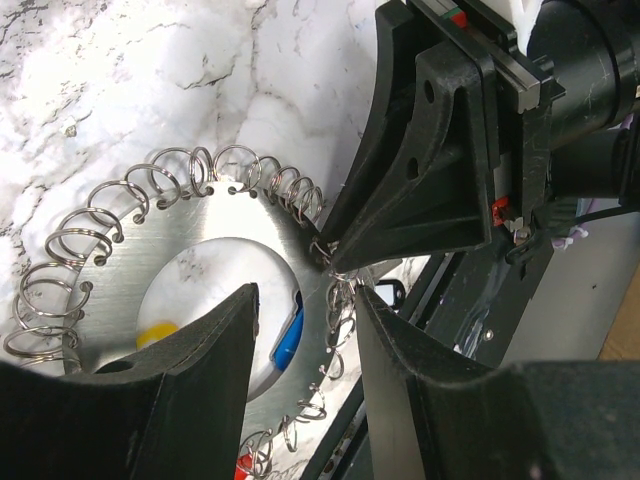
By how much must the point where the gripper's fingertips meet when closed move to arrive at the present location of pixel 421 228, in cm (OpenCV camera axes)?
(5.4, -2.7, 4.1)

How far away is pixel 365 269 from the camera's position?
10.04 inches

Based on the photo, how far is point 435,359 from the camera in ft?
0.259

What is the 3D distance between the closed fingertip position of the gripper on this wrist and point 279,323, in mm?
78

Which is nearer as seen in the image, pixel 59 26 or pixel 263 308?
pixel 59 26

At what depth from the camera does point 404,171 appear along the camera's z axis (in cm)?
15.9

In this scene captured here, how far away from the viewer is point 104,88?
158 mm

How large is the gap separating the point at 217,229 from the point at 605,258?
542 millimetres

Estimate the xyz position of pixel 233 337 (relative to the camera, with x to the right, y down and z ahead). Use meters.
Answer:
(-0.024, 0.025, 0.104)

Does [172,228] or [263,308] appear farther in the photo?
[263,308]

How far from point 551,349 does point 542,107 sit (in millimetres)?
409

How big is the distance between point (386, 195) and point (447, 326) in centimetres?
19.2

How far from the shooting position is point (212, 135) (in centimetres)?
18.7

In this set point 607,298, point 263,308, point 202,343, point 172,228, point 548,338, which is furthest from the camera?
point 607,298

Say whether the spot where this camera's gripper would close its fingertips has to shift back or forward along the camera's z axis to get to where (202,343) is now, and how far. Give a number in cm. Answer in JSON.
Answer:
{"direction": "back", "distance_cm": 5.9}

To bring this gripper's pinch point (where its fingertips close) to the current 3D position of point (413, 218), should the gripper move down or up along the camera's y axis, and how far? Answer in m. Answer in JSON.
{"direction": "up", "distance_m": 0.031}

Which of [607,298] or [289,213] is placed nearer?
[289,213]

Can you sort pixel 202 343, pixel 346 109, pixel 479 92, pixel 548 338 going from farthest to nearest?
pixel 548 338 → pixel 346 109 → pixel 479 92 → pixel 202 343

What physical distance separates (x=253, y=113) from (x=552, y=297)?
1.303ft

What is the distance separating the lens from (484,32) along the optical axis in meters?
0.130

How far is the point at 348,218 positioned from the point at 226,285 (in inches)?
2.85

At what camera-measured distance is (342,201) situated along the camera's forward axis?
0.205 metres

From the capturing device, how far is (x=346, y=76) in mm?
232

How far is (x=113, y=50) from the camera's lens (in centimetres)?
15.8

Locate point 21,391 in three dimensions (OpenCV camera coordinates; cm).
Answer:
(-2.8, 1.4, 3.7)

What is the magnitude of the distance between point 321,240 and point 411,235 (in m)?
0.053

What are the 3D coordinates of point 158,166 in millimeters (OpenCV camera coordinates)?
(-73, -35, 174)
